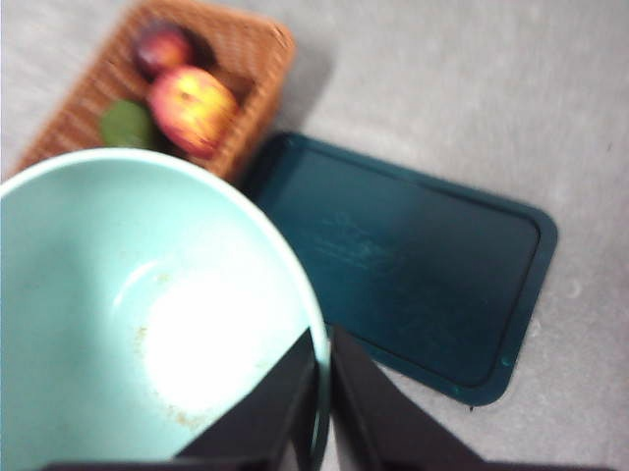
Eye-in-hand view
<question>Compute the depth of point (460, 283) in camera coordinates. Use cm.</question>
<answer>34.6</answer>
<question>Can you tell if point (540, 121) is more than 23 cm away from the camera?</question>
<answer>yep</answer>
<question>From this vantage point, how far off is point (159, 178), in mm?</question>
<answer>127</answer>
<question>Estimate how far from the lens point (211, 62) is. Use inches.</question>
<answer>18.4</answer>
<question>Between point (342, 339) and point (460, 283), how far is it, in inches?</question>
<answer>10.1</answer>
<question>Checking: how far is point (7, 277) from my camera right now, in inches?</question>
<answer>5.4</answer>
